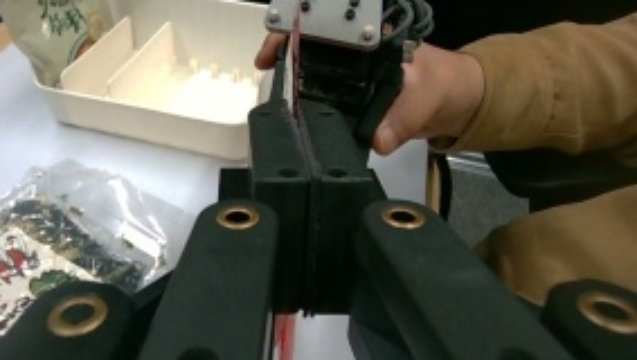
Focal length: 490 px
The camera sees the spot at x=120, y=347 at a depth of 5.5 centimetres.
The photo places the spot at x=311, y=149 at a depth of 10.0 centimetres.
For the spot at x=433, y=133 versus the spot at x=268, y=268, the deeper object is the spot at x=433, y=133.
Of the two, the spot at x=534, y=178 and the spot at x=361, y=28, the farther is the spot at x=534, y=178.
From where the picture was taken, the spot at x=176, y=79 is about 52.4 centimetres away.
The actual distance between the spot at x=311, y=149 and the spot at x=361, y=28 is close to 14.5 centimetres.
